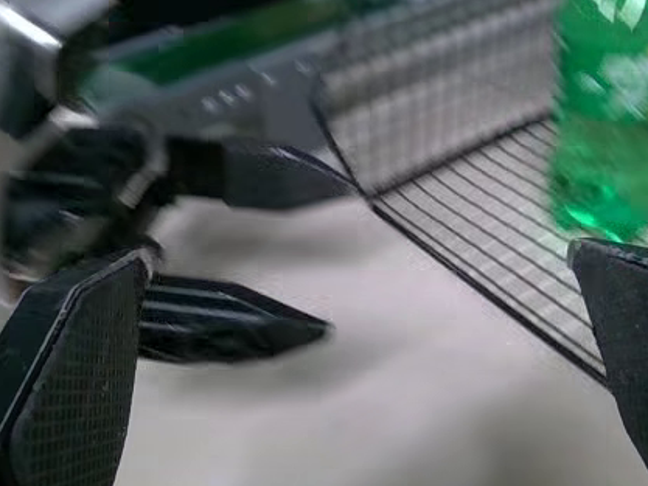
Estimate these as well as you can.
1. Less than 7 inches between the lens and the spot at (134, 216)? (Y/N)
N
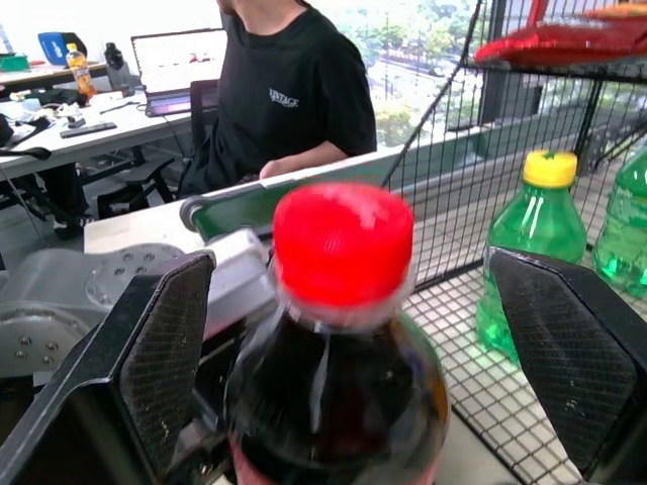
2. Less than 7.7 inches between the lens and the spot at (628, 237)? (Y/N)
N
